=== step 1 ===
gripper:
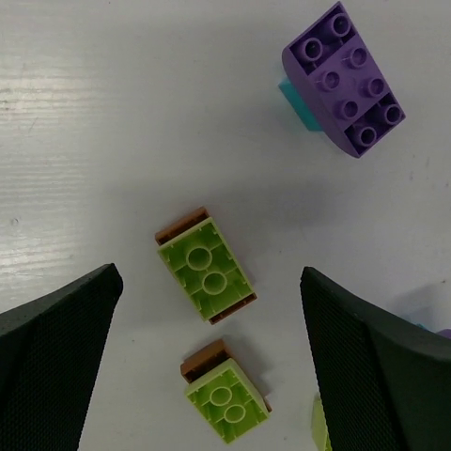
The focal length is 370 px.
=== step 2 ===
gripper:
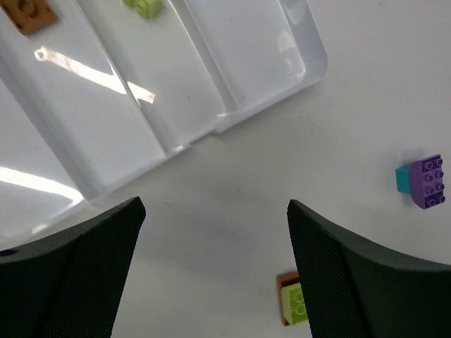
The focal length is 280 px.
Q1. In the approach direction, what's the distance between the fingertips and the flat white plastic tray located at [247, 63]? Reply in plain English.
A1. 19.0cm from the fingertips.

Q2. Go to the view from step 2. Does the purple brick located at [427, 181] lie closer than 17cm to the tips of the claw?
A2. nope

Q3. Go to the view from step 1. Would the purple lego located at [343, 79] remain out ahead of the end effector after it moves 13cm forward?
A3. nope

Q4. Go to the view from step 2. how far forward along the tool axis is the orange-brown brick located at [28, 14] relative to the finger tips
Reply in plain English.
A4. Close to 16.0cm.

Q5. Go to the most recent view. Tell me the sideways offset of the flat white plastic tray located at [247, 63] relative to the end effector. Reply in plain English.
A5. Probably 2.7cm to the right.

